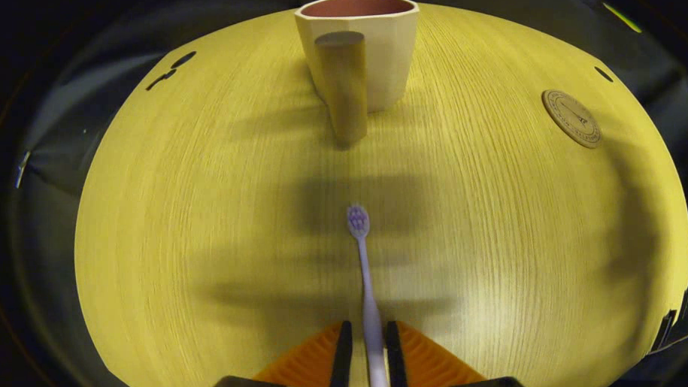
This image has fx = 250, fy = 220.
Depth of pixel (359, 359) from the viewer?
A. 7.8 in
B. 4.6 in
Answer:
B
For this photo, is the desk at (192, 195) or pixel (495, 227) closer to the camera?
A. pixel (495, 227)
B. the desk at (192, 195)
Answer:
A
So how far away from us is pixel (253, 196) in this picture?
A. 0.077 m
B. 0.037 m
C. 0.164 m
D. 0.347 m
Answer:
C
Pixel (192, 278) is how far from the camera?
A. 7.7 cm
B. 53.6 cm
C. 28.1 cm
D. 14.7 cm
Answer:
D
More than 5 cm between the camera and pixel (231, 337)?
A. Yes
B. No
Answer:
A
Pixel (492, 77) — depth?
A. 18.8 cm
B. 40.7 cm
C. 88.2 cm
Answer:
A
